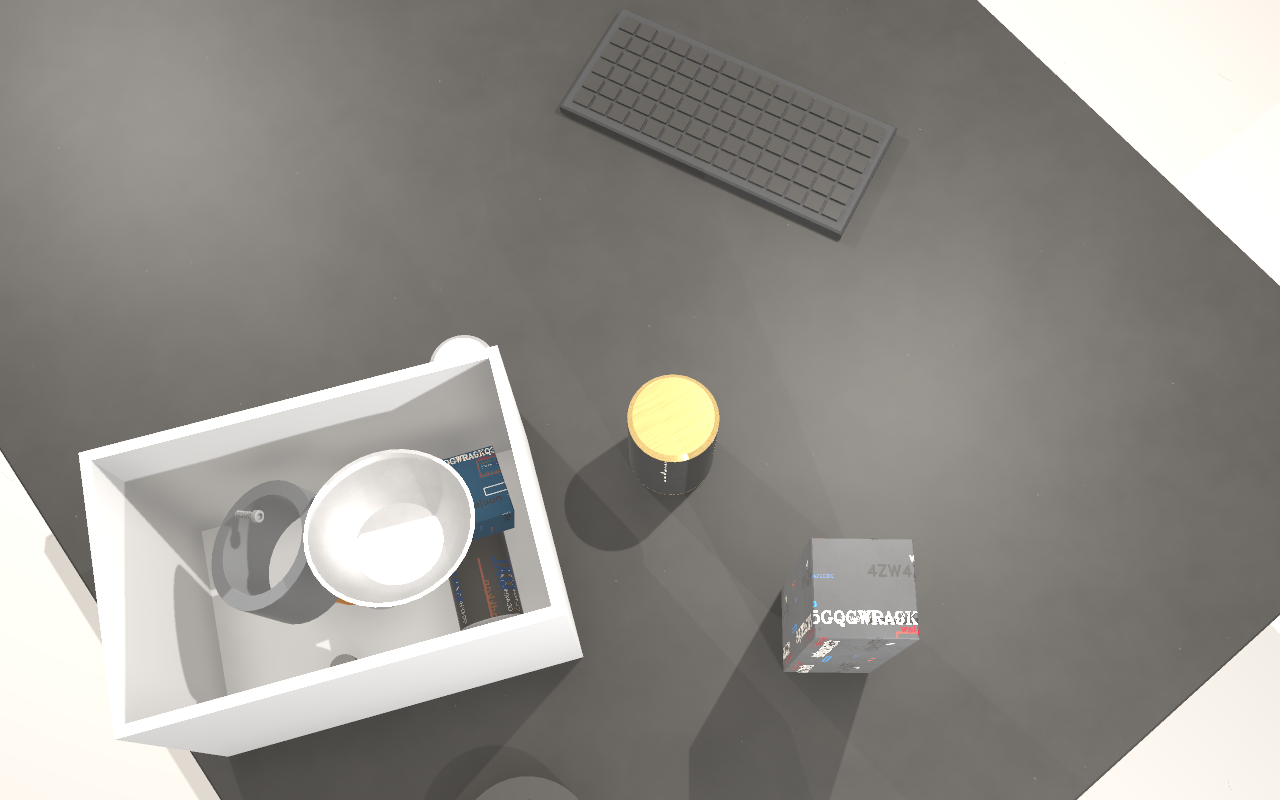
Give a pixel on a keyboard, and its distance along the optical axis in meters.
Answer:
[730,122], 1.152 meters

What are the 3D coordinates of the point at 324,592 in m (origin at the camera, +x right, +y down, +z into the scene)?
(-0.230, 0.140, 0.871)

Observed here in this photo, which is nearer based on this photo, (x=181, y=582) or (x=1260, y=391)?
(x=181, y=582)

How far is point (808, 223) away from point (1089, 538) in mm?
379

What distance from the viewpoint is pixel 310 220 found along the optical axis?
3.737 ft

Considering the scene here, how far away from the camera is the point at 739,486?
1049mm

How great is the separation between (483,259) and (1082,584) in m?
0.61

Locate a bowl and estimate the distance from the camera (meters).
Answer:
(389,528), 0.878 meters

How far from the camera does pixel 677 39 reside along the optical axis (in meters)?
1.18

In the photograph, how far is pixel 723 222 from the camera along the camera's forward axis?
1135mm

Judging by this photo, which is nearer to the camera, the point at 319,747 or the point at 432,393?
the point at 432,393

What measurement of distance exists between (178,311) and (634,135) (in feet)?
1.50

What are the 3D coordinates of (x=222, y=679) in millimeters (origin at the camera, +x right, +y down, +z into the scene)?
(-345, 231, 988)

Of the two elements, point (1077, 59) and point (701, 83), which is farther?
point (1077, 59)

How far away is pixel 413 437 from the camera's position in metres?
0.96

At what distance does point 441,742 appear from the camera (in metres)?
0.98

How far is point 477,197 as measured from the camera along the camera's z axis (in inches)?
45.11

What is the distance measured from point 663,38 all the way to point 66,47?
60.2cm

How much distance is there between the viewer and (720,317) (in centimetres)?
110.3
